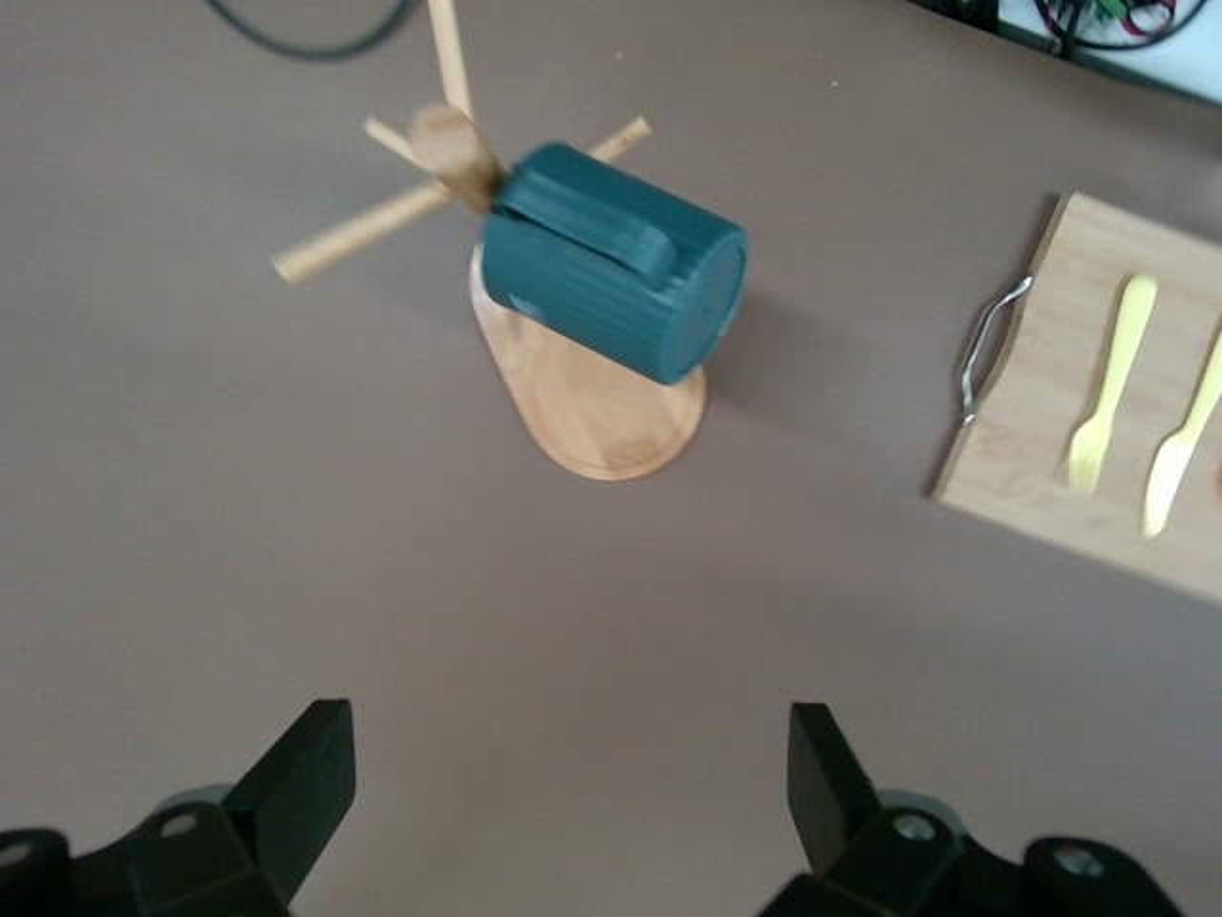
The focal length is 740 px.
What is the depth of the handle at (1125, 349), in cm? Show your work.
Physical size ≈ 10.2 cm
Opposite edges: (1109, 414), (1144, 273)
Size in pixels = √((1144 − 1109)² + (414 − 273)²) = 145 px
Depth = focal length × physical size / size in pixels = 740 × 10.2 / 145 = 52.1 cm
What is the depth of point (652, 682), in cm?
59.7
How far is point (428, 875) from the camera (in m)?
0.625
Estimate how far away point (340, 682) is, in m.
0.599
